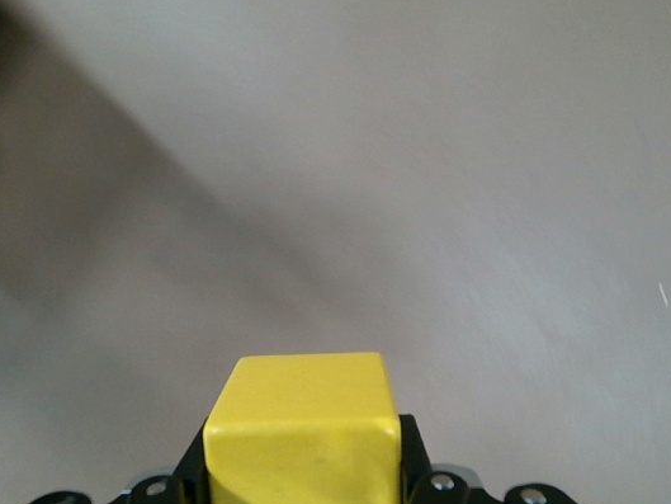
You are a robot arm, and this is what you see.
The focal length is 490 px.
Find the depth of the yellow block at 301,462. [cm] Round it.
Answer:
13 centimetres
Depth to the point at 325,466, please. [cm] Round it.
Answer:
13 centimetres
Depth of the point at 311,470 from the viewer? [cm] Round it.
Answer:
13 centimetres
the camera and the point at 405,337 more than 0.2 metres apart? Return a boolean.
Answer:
True
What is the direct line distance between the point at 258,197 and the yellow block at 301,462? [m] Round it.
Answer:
0.25 metres
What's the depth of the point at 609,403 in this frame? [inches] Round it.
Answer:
13 inches
